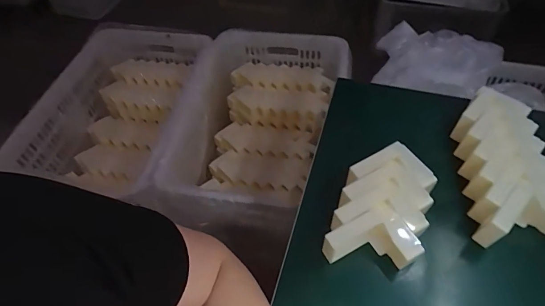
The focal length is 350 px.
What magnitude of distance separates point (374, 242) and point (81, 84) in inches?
36.08

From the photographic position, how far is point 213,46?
987 mm

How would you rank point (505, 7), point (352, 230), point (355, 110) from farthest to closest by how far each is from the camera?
point (505, 7), point (355, 110), point (352, 230)

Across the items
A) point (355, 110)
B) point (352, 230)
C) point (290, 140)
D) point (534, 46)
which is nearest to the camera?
point (352, 230)

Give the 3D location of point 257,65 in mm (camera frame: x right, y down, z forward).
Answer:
(-44, -260, 1037)

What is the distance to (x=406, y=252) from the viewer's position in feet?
1.35

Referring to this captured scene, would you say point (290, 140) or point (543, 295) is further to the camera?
point (290, 140)

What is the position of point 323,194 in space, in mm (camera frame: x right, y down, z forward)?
(102, 83, 700)

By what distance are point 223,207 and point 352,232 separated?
32.4 cm

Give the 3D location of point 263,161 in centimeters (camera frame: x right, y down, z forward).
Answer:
(-2.3, 2.2, 88.8)

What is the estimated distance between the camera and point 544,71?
2.771 feet

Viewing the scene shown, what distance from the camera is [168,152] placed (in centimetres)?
75.0

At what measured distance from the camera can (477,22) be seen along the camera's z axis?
5.189 ft

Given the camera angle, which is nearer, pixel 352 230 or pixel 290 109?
pixel 352 230

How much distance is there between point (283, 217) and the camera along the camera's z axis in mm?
667

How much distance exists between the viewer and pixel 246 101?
0.99 metres

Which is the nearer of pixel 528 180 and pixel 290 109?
pixel 528 180

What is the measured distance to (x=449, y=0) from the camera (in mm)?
1560

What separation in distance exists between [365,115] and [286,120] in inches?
12.19

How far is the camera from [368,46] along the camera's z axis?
1.89 meters

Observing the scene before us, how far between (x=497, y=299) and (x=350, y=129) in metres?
0.35

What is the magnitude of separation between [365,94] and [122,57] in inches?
31.06

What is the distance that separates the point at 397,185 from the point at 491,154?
0.458 ft
